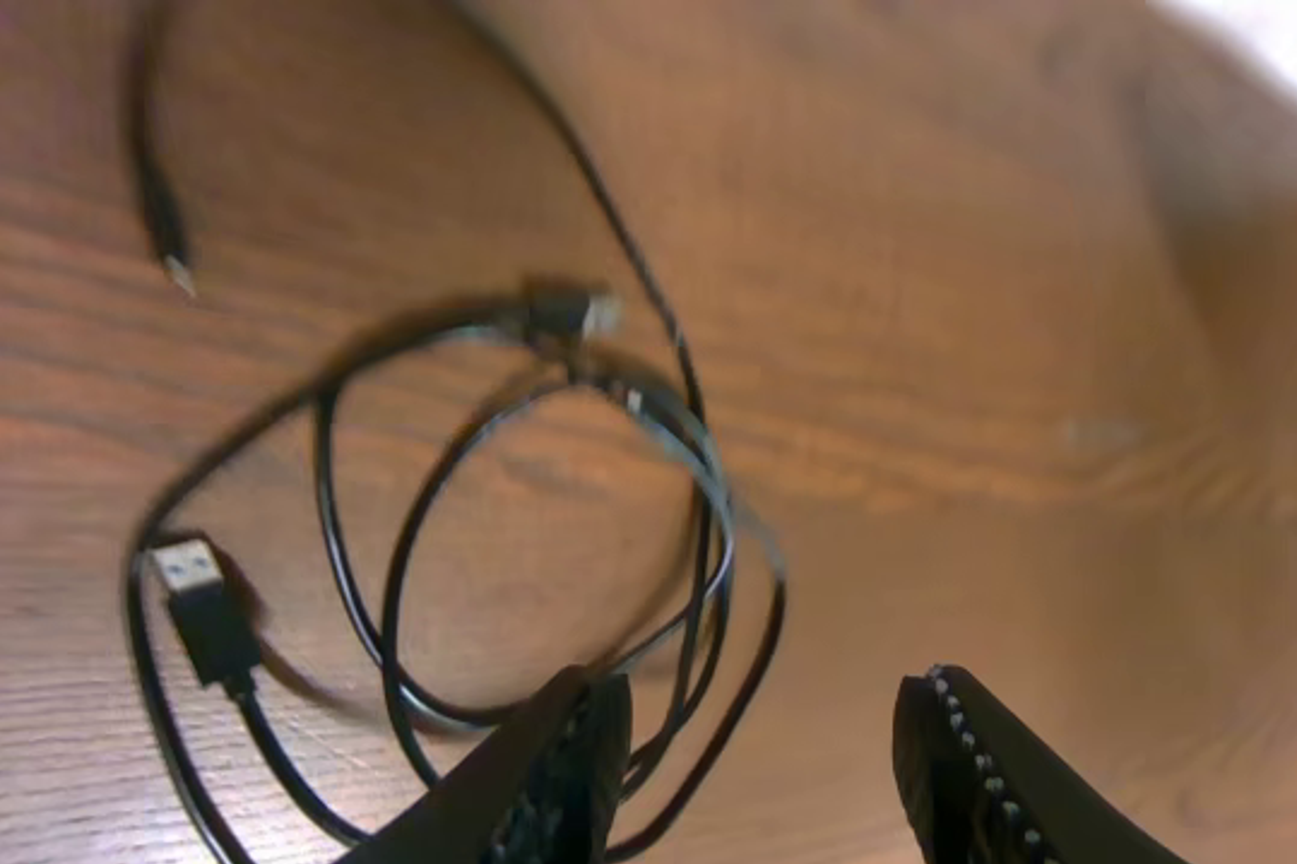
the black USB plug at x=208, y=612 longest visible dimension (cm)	4.6
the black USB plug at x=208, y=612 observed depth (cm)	21.8
